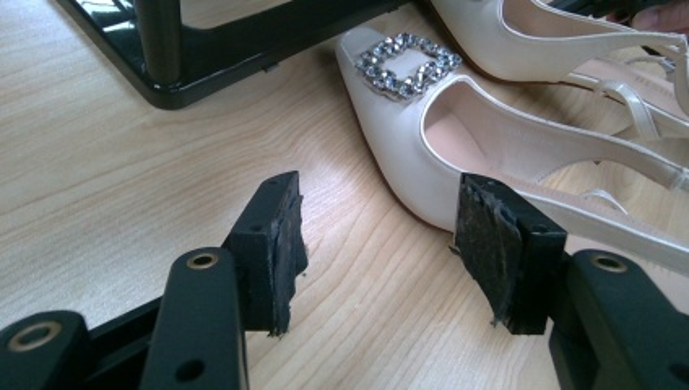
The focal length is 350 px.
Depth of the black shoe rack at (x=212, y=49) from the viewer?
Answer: 18.6 cm
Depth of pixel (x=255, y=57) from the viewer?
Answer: 19.5 cm
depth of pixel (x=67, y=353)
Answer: 5.2 cm
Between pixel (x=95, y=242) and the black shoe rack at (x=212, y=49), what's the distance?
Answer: 11.1 cm
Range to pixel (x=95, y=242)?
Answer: 13.9 cm
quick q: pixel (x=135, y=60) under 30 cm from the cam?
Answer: yes
